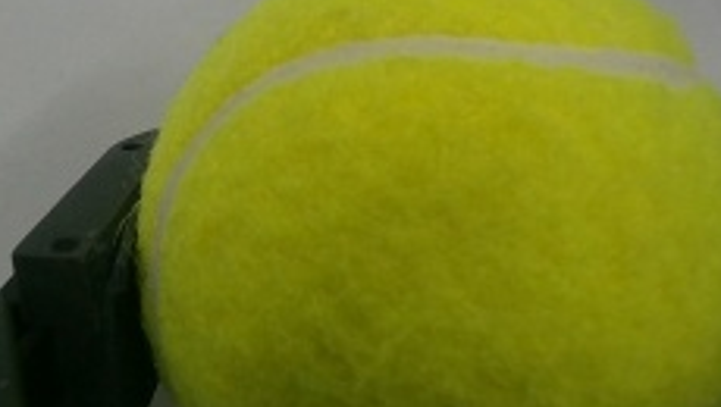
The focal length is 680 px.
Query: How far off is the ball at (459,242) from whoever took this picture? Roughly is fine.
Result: 4 cm.
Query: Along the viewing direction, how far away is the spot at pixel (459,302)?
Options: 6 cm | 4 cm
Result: 4 cm
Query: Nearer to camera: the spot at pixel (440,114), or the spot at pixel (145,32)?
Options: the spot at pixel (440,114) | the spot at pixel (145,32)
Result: the spot at pixel (440,114)
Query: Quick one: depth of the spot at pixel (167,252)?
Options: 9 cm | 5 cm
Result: 5 cm
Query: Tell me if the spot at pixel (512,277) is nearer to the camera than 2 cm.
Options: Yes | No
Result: No
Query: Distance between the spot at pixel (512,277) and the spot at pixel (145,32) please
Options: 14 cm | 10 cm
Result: 10 cm
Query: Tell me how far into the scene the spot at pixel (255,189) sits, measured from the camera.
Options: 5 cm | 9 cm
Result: 5 cm
